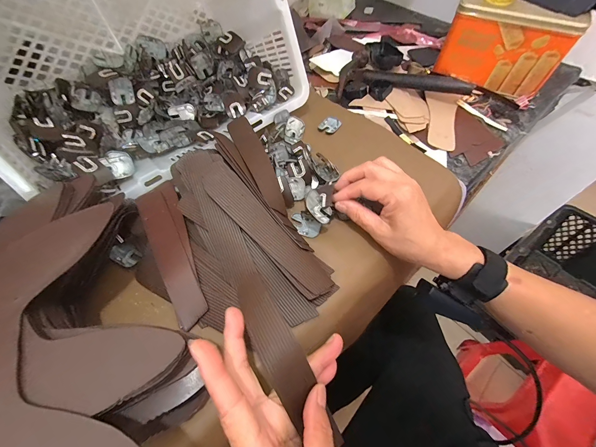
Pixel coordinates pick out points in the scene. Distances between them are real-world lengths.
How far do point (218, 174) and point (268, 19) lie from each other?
26.3 centimetres

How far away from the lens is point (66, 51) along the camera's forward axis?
38.7cm

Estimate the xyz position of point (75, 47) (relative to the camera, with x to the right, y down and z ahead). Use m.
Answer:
(-0.317, -0.250, 0.392)

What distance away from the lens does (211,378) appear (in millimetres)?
175

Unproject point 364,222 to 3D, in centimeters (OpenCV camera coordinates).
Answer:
(7.4, -0.1, 30.7)

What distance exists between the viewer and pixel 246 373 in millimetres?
216

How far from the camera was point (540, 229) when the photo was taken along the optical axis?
2.764 ft

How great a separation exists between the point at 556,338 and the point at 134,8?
26.73 inches

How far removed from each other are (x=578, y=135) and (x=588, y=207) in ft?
5.016

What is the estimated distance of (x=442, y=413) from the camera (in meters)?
0.471

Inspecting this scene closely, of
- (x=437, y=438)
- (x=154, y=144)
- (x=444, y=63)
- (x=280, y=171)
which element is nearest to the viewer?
(x=280, y=171)

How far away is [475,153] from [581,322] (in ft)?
0.906

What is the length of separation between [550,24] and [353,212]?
1.423ft

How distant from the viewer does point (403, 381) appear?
51.6 centimetres

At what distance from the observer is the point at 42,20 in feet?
1.199

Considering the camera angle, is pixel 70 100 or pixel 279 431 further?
pixel 70 100

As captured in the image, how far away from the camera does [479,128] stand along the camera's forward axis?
0.467 m

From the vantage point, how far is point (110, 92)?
0.400 m

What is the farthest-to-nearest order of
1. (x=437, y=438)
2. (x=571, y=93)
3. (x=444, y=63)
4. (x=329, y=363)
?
(x=571, y=93), (x=444, y=63), (x=437, y=438), (x=329, y=363)

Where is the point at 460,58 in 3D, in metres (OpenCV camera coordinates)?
(0.300, -0.305, 0.509)

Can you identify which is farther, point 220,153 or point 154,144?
point 154,144

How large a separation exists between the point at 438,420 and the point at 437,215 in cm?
35.5
